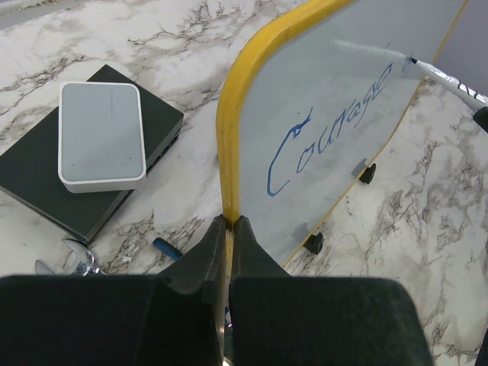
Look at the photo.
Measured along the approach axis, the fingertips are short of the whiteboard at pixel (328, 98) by five centimetres.
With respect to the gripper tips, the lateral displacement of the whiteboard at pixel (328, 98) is five centimetres right.
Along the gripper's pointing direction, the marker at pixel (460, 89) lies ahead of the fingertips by thirteen centimetres.
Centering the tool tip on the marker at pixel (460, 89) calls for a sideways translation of eighteen centimetres right.
